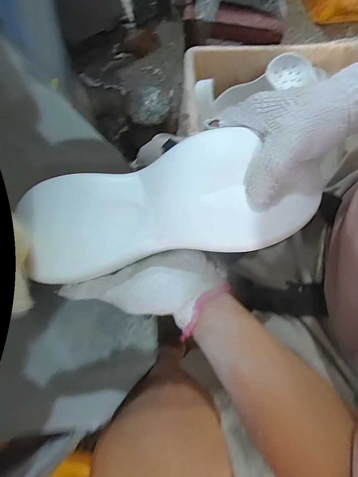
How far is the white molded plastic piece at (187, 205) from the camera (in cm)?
23.8
